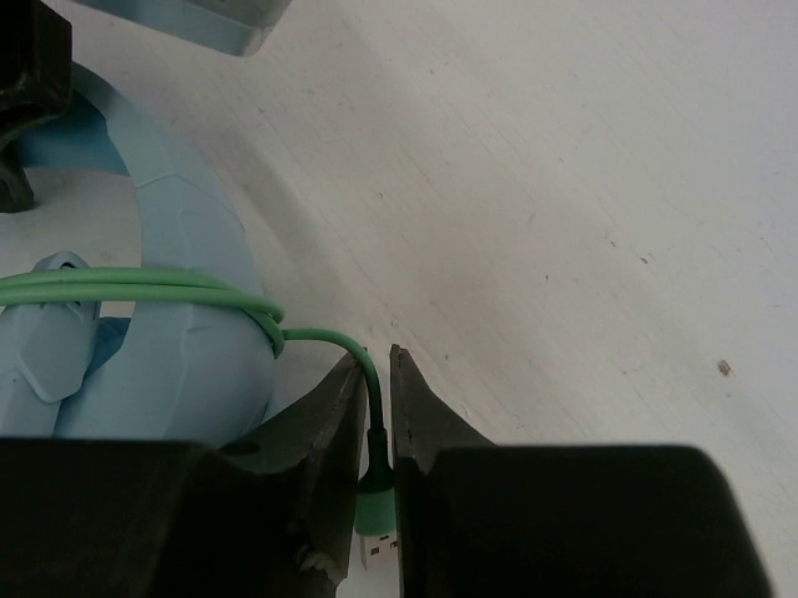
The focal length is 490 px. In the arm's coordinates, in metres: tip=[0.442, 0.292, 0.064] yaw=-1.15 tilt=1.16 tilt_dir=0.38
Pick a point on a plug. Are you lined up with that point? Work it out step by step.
Plug: pixel (378, 548)
Going straight down, the gripper lands at: (371, 377)
Offset right in the image ≈ 0.003 m
Offset up in the image ≈ -0.061 m
Image right, in the arm's axes = (cos(yaw), sin(yaw)) = (cos(-1.15), sin(-1.15)) = (0.408, -0.913)
Image up, in the arm's axes = (-sin(yaw), cos(yaw)) = (0.913, 0.408)
Move = offset right × image right + offset up × image up = 0.003 × (0.408, -0.913) + (-0.061) × (0.913, 0.408) = (-0.054, -0.028) m
Goal = tip + move = (0.442, 0.292) + (-0.054, -0.028) = (0.388, 0.264) m
Distance to move = √((-0.054)² + (-0.028)²) = 0.061 m
Lined up (within 0.02 m)? 0.061 ≥ 0.02, so no
